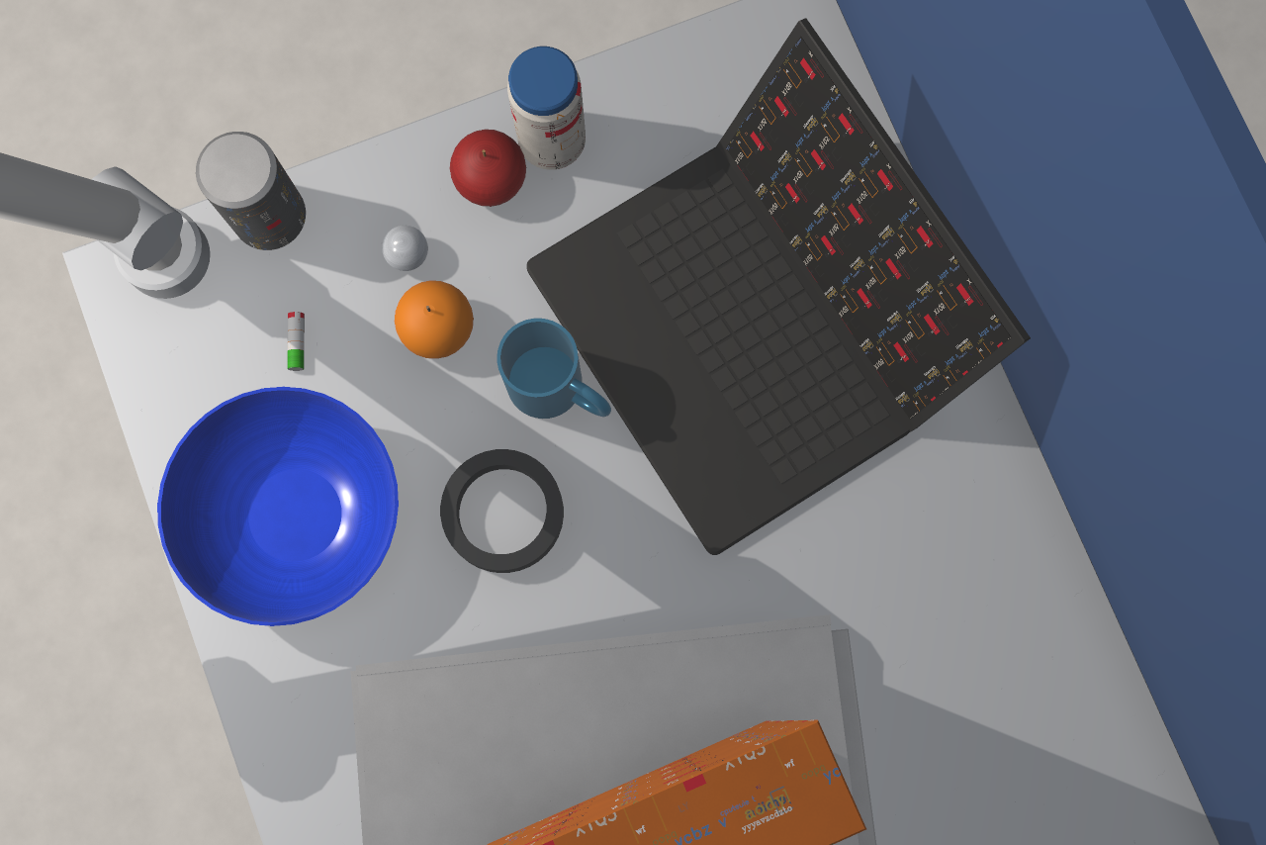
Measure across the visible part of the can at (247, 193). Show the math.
Real size ≈ 6.3 cm
Endpoints: (222, 215), (281, 166)
Size in pixels = √((281 − 222)² + (215 − 166)²) = 77 px
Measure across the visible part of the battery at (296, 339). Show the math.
Real size ≈ 5.1 cm
Endpoints: (296, 312), (296, 370)
Size in pixels = 370 − 312 = 58 px
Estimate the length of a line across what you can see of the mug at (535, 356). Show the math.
Real size ≈ 8.7 cm
Endpoints: (517, 323), (565, 411)
Size in pixels = √((565 − 517)² + (411 − 323)²) = 100 px
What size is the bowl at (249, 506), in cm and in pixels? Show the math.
Real size ≈ 19.5 cm
Endpoints: (157, 506), (398, 506)
Size in pixels = 398 − 157 = 241 px
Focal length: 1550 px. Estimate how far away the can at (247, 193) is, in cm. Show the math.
Depth = focal length × real size / size in pixels = 1550 × 6.3 / 77 = 126.8 cm
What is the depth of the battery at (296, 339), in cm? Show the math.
Depth = focal length × real size / size in pixels = 1550 × 5.1 / 58 = 136.3 cm
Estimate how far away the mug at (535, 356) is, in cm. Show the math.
Depth = focal length × real size / size in pixels = 1550 × 8.7 / 100 = 134.8 cm
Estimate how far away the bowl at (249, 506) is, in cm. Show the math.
Depth = focal length × real size / size in pixels = 1550 × 19.5 / 241 = 125.4 cm
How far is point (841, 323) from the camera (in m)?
1.34
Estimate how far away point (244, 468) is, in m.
1.32
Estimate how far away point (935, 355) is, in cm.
125.5
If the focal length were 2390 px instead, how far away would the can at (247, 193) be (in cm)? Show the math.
Depth = focal length × real size / size in pixels = 2390 × 6.3 / 77 = 195.5 cm
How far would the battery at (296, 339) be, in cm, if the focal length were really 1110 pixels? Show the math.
Depth = focal length × real size / size in pixels = 1110 × 5.1 / 58 = 97.6 cm
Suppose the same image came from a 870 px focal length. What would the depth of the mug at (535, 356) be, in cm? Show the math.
Depth = focal length × real size / size in pixels = 870 × 8.7 / 100 = 75.7 cm
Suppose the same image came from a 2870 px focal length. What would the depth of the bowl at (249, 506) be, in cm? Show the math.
Depth = focal length × real size / size in pixels = 2870 × 19.5 / 241 = 232.2 cm
